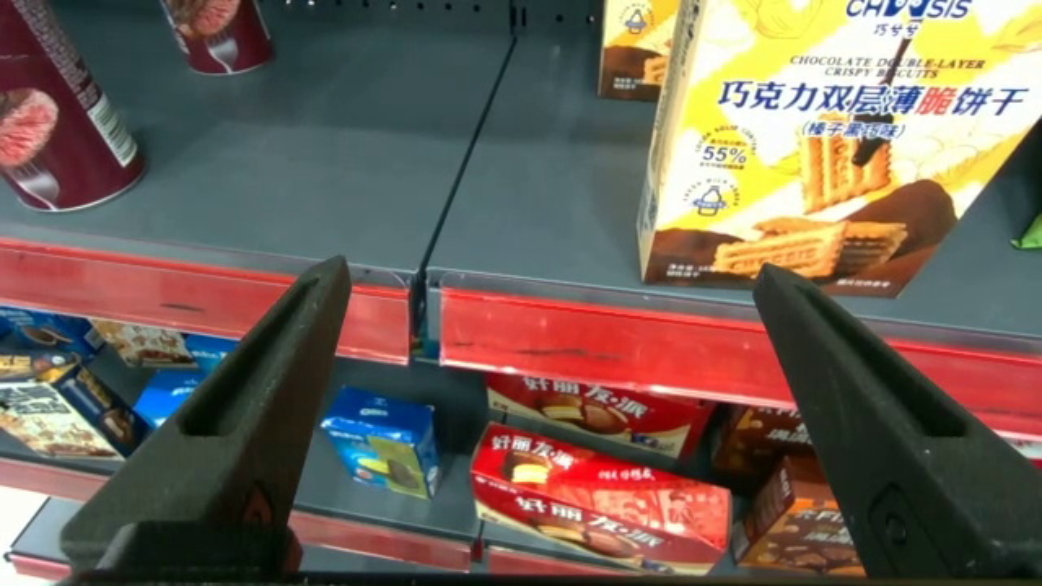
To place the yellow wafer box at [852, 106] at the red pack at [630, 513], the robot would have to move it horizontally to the left in the image.
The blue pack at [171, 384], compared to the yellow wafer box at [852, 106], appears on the left side in the image.
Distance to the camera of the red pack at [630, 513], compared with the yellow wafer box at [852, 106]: farther.
